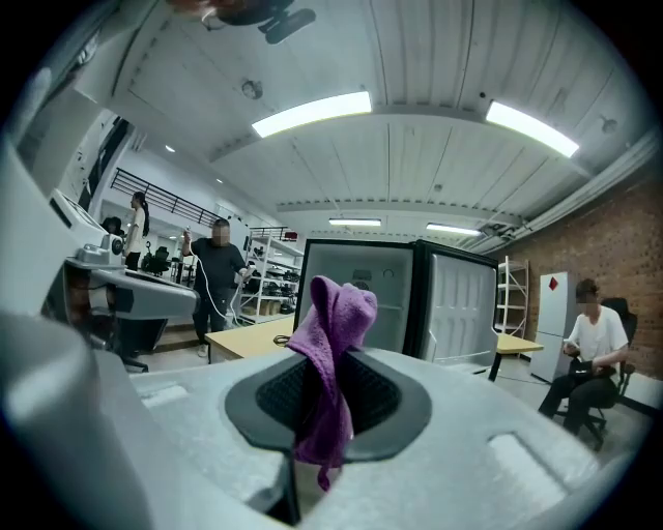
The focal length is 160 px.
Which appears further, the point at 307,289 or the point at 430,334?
the point at 307,289

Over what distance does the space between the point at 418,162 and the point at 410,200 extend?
40.37 inches

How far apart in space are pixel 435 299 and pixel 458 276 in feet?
0.414

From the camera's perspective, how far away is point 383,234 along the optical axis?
14.598 ft

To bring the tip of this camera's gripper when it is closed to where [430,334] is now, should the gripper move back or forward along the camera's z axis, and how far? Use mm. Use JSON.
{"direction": "forward", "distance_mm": 271}

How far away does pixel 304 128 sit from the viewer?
1504 millimetres

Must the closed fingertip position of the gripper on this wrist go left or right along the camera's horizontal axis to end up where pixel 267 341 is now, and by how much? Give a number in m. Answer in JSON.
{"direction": "left", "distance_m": 0.318}

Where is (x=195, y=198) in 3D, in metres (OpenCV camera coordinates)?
(-4.002, -1.965, 3.444)

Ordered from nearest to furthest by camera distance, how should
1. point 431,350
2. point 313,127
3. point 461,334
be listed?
1. point 431,350
2. point 461,334
3. point 313,127

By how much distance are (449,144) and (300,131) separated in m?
1.804

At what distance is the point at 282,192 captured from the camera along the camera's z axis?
2.969 metres

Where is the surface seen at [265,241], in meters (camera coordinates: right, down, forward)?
(-1.366, -0.490, 2.978)

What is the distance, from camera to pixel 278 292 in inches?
142.76

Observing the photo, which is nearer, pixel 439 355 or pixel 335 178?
pixel 439 355

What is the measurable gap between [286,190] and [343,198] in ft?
3.819

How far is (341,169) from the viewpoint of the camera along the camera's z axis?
7.248 ft

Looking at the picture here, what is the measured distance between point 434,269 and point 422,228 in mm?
3867

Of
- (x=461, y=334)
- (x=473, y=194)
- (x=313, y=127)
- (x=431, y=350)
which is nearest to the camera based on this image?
(x=431, y=350)

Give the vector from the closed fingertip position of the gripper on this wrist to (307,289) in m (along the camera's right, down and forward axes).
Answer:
(-0.094, 0.035, 0.478)

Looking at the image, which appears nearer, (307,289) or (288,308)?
(307,289)

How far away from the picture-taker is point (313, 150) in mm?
1869

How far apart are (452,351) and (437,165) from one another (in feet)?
7.853

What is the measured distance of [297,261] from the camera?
12.936 ft

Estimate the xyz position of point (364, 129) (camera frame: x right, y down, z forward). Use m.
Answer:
(0.350, -1.579, 1.462)

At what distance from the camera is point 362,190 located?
2.715 metres

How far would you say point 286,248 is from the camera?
3.352 meters

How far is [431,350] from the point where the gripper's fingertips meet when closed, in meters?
0.409
